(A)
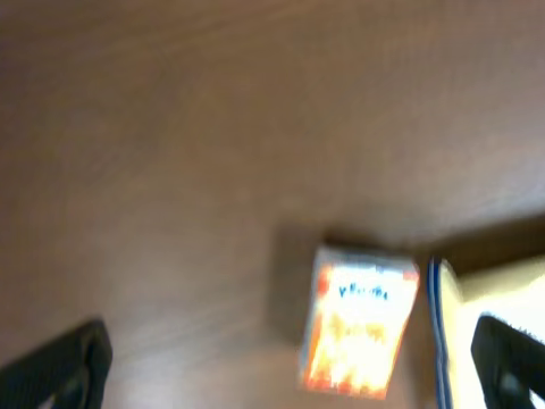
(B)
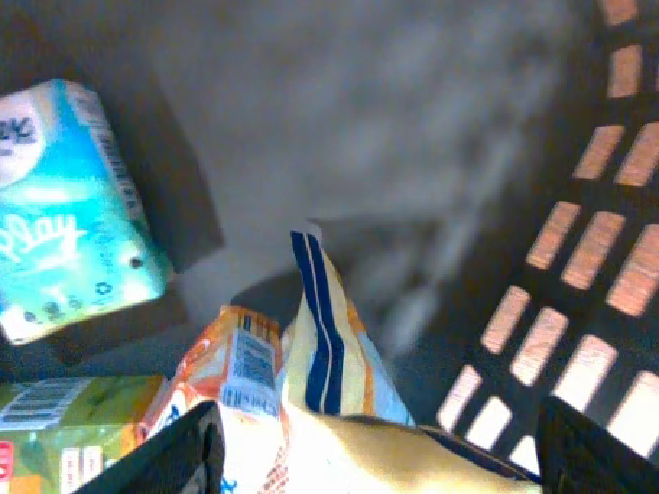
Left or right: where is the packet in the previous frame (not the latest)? Right.
